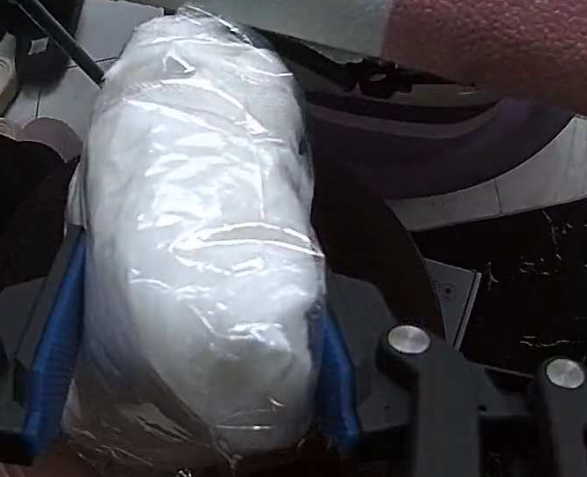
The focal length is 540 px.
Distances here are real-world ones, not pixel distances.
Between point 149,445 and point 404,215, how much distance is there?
1.695 feet

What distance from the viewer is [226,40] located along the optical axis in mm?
128

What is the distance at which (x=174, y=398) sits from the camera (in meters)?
0.093

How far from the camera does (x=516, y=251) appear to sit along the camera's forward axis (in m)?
0.565

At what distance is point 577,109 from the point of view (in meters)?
0.110

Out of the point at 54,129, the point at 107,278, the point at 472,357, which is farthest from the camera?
the point at 54,129

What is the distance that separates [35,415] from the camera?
0.072m

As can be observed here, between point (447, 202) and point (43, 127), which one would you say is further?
point (43, 127)

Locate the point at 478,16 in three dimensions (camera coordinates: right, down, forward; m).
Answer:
(0.043, -0.047, 0.110)

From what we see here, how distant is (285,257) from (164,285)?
2.2 centimetres

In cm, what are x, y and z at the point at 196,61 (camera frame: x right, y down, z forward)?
(-2.3, -4.2, 12.2)

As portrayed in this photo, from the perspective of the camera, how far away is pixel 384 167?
579 mm

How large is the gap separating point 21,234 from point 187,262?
240mm

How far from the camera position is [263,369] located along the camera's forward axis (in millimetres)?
90

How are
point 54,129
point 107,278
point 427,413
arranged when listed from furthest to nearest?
point 54,129 → point 107,278 → point 427,413

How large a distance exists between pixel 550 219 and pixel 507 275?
0.265ft

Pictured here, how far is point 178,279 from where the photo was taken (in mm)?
90

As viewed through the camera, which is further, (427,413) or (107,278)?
(107,278)

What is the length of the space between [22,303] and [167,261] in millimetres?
29

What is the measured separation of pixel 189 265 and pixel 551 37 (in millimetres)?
90

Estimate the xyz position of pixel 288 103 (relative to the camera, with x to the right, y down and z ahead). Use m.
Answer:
(-0.001, -0.032, 0.125)

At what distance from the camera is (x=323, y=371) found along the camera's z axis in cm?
9.5
